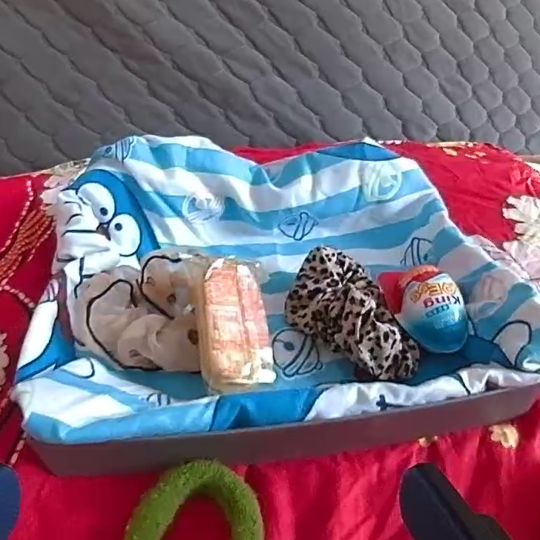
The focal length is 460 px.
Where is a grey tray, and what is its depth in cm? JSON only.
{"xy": [281, 430], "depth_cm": 22.1}
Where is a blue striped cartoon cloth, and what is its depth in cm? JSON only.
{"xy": [259, 211], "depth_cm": 36.6}
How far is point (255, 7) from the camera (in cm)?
48.2
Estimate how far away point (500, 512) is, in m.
0.201
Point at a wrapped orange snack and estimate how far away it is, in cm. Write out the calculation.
Position in the image: (233, 326)
Edge pixels: (197, 329), (266, 318)
Size in the image = √((266 - 197)² + (329 - 318)²) = 70 px
True size ≈ 4.2 cm
Distance from the camera = focal length × true size / size in the image = 460 × 4.2 / 70 = 27.6 cm
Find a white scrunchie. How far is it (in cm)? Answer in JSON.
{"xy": [125, 315], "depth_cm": 27.0}
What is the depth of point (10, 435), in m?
0.256
